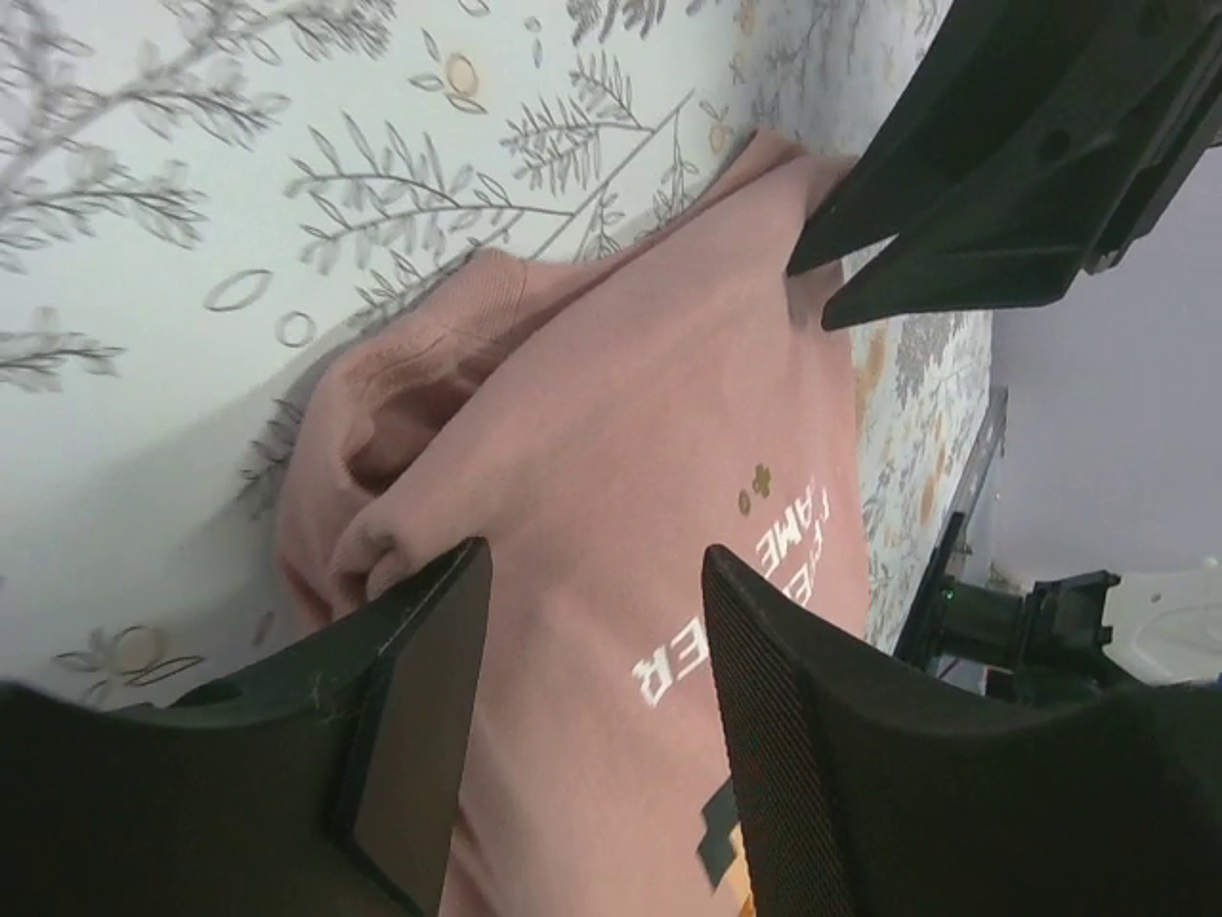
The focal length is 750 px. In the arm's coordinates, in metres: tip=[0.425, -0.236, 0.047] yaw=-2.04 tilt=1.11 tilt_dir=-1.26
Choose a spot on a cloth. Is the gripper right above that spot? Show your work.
Cloth: at (631, 440)
Spot straight below the gripper: (521, 541)
Gap right in the picture ≈ 0.037 m
Gap up in the picture ≈ 0.017 m
Picture right, in the arm's axes = (cos(yaw), sin(yaw)) = (cos(-2.04), sin(-2.04)) = (-0.452, -0.892)
Picture up, in the arm's axes = (-sin(yaw), cos(yaw)) = (0.892, -0.452)
Move = gap right × picture right + gap up × picture up = 0.037 × (-0.452, -0.892) + 0.017 × (0.892, -0.452) = (-0.002, -0.041) m
New position = tip + move = (0.425, -0.236) + (-0.002, -0.041) = (0.423, -0.277) m
Distance to move = √((-0.002)² + (-0.041)²) = 0.041 m
Lined up (within 0.02 m)? 0.041 ≥ 0.02, so no
